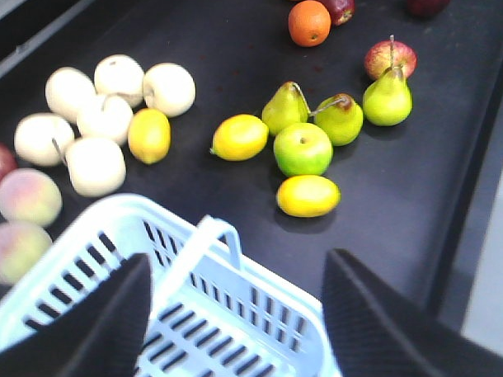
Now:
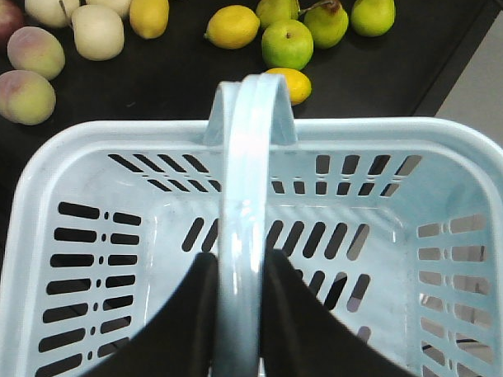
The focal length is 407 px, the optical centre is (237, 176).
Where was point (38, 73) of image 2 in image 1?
[32, 222]
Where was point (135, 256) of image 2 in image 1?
out of view
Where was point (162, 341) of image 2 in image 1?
on the gripper
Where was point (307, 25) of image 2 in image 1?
[320, 126]
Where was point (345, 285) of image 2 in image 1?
out of view
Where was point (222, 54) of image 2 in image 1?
[232, 166]
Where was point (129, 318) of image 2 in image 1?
out of view
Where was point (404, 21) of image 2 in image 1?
[420, 103]
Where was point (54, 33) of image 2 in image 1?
[47, 173]
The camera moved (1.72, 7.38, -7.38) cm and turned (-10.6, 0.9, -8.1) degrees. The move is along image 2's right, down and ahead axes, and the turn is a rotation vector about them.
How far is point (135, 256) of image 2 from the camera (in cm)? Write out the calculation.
In image 1: out of view, so can't triangulate
Depth by eye ≈ 33.9 cm
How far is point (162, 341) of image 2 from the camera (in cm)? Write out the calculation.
In image 1: it moves with the camera, so can't triangulate
Depth by eye ≈ 7.3 cm
